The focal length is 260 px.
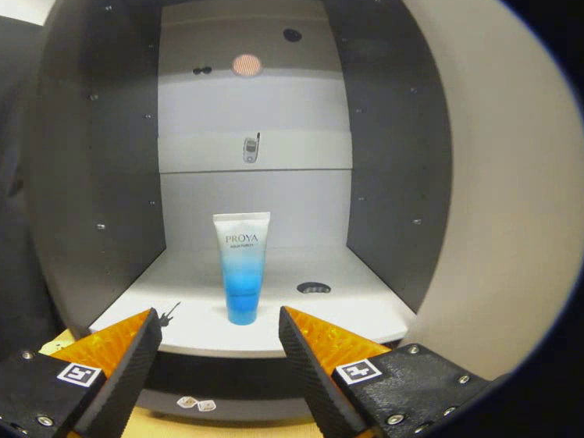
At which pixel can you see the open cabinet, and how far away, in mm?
[108,147], 218 mm

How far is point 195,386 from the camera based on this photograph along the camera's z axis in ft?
0.95

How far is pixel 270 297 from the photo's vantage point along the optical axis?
29.5 centimetres

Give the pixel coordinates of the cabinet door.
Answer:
[498,186]

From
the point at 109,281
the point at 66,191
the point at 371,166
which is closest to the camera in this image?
the point at 66,191

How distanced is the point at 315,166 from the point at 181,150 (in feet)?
0.72

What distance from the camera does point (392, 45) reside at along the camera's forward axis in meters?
0.22

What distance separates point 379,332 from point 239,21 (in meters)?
0.58

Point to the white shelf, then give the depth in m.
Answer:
(342, 311), 0.265 m

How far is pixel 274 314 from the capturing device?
0.26 metres

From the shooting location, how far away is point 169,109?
0.35m

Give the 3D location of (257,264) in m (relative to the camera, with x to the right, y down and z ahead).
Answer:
(-0.030, 0.046, 0.224)

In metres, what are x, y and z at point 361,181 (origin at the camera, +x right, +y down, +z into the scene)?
(0.110, -0.064, 0.388)

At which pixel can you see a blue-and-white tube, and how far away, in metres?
[241, 265], 0.218 metres

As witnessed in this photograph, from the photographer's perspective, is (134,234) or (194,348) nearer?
(194,348)

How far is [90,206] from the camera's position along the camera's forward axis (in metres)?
0.19

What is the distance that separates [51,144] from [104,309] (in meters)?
0.20

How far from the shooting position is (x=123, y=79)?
0.23 meters

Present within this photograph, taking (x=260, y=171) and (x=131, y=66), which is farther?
(x=260, y=171)

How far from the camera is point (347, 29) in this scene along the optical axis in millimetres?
306

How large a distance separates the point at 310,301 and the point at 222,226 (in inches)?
6.03
